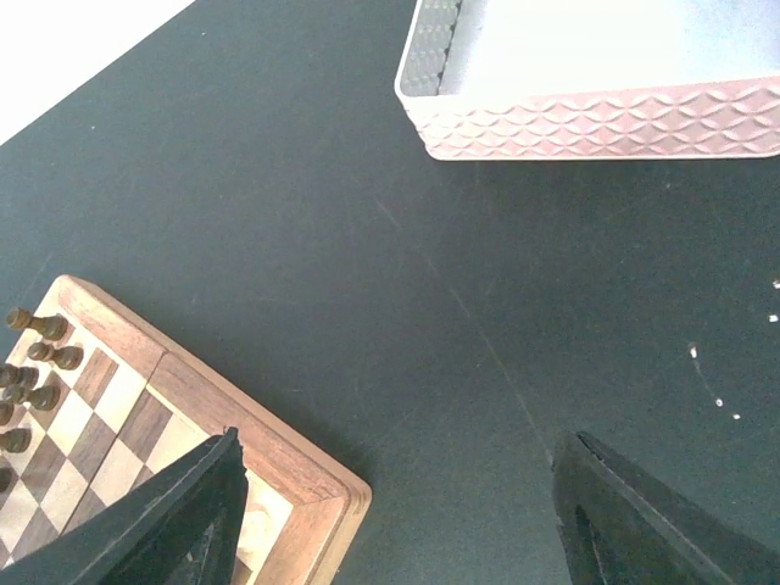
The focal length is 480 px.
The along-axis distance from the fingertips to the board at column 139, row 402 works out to 14.2 cm.
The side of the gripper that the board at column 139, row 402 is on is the left.
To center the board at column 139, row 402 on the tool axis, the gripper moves 14.5 cm left and 10.2 cm down.
